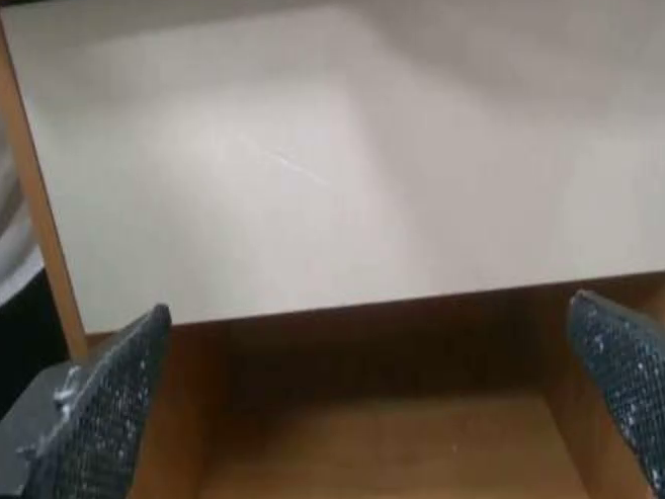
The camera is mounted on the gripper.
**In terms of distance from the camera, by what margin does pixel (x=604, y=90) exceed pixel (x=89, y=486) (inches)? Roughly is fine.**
7 in

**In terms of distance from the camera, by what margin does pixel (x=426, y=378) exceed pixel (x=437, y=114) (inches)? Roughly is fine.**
12 in

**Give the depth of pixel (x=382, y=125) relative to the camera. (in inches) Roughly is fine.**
10 in

